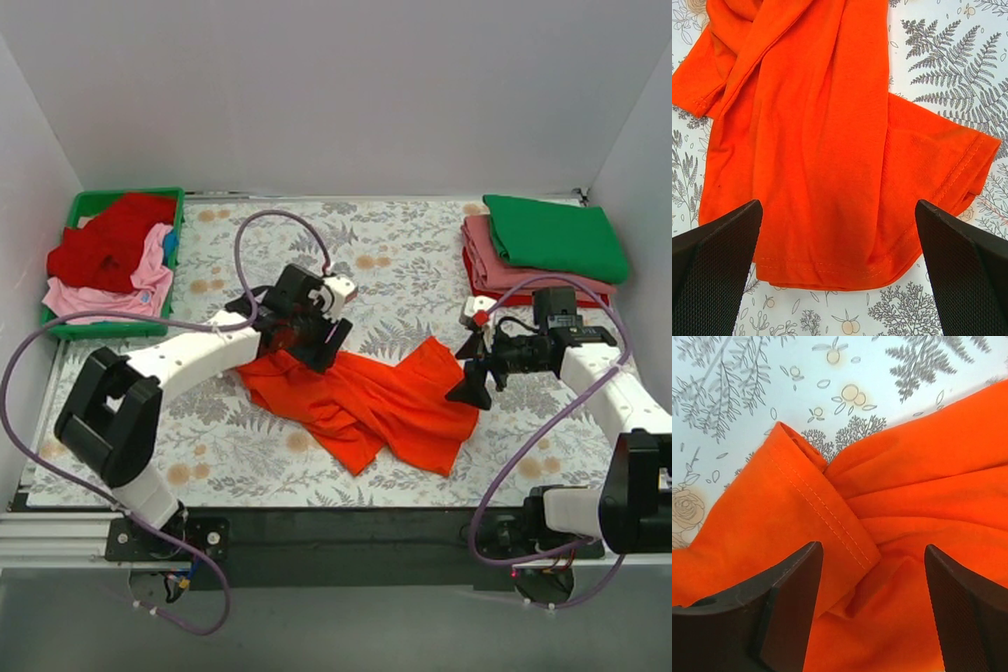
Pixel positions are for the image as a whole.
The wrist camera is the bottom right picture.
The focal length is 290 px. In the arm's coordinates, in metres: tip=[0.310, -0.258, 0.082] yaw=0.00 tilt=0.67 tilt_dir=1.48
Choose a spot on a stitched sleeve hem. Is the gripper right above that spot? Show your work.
Stitched sleeve hem: pixel (821, 507)
Going straight down, the gripper lands at: (869, 537)
Gap right in the picture: about -0.028 m
Gap up in the picture: about 0.018 m
Picture right, in the arm's axes = (cos(yaw), sin(yaw)) = (cos(0.00), sin(0.00)) = (1.000, 0.000)
Picture up, in the arm's axes = (-sin(yaw), cos(yaw)) = (0.000, 1.000)
Move = gap right * picture right + gap up * picture up = -0.028 * (1.000, 0.000) + 0.018 * (0.000, 1.000) = (-0.028, 0.018) m
New position = tip + move = (0.310, -0.258) + (-0.028, 0.018) = (0.282, -0.240) m
Distance to move = sqrt((-0.028)^2 + 0.018^2) = 0.033 m
Lined up (within 0.02 m)? 0.033 >= 0.02, so no
